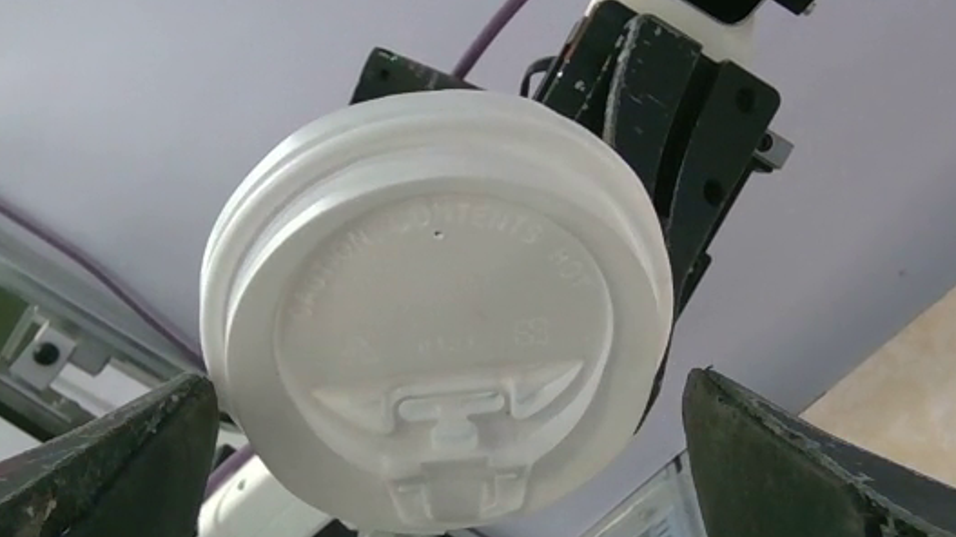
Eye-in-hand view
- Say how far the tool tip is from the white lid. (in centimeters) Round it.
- 2 cm
